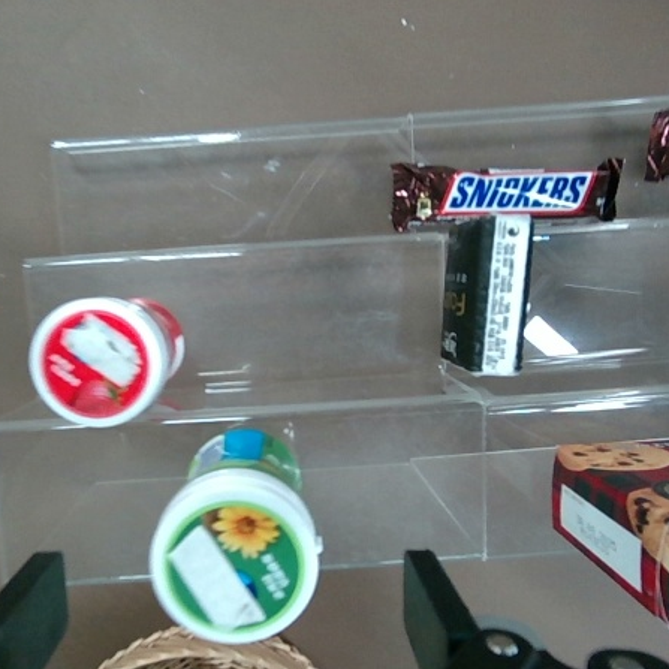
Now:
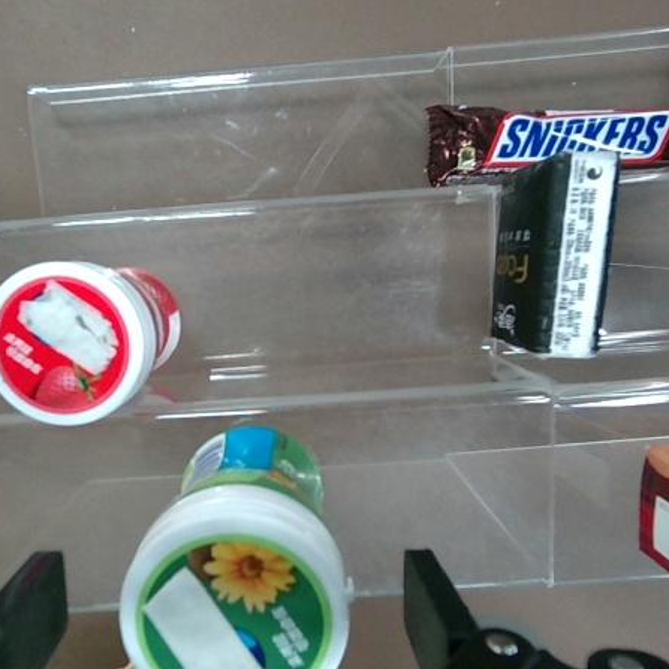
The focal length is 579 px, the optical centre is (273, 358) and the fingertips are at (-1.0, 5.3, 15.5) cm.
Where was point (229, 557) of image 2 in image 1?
[231, 517]
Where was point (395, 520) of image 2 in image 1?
[359, 505]
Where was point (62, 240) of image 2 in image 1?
[86, 275]
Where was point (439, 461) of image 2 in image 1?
[395, 458]
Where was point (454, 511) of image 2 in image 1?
[406, 498]
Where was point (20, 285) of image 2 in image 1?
[63, 316]
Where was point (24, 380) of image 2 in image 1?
[66, 391]
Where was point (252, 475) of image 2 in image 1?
[246, 462]
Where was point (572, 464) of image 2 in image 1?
[502, 460]
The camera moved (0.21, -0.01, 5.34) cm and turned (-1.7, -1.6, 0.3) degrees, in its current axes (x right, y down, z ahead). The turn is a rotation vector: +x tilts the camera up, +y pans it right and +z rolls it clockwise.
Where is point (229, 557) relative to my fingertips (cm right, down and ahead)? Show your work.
In image 1: (231, 517)
Lens distortion: small
With the camera's turn undone = (231, 517) rotated by (1.7, 1.6, -0.3) degrees = (248, 499)
Shift in y = 499 - 557 = -58 px
Pixels from centre = 499 - 358 = 141 px
Depth = (focal length * move down - pixels from centre * move ahead) / shift = (579 * (-0.01) - 141 * 5.34) / (-58) = (-5.79 - 752.94) / (-58) = -758.73 / (-58) = 13.1 cm
Right of the camera = (x - centre x) * depth / focal length = (229 - 273) * 13.1 / 579 = -1.0 cm
Down from the camera = (y - centre y) * depth / focal length = (557 - 358) * 13.1 / 579 = 4.5 cm
Offset = (right, down, depth) - fingertips = (-1.0, 4.5, 13.1) - (-1.0, 5.3, 15.5) = (0.0, -0.8, -2.4) cm
Is that point where the fingertips would close? maybe
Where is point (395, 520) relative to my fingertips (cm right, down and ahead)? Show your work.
In image 1: (359, 505)
Lens distortion: small
With the camera's turn undone = (359, 505) rotated by (1.7, 1.6, -0.3) degrees = (376, 487)
Shift in y = 487 - 520 = -33 px
Pixels from centre = 487 - 358 = 129 px
Depth = (focal length * move down - pixels from centre * move ahead) / shift = (579 * (-0.01) - 129 * 5.34) / (-33) = (-5.79 - 688.86) / (-33) = -694.65 / (-33) = 21.1 cm
Right of the camera = (x - centre x) * depth / focal length = (395 - 273) * 21.1 / 579 = 4.4 cm
Down from the camera = (y - centre y) * depth / focal length = (520 - 358) * 21.1 / 579 = 5.9 cm
Offset = (right, down, depth) - fingertips = (4.4, 5.9, 21.1) - (-1.0, 5.3, 15.5) = (5.4, 0.6, 5.6) cm
Is that point where the fingertips would close? no
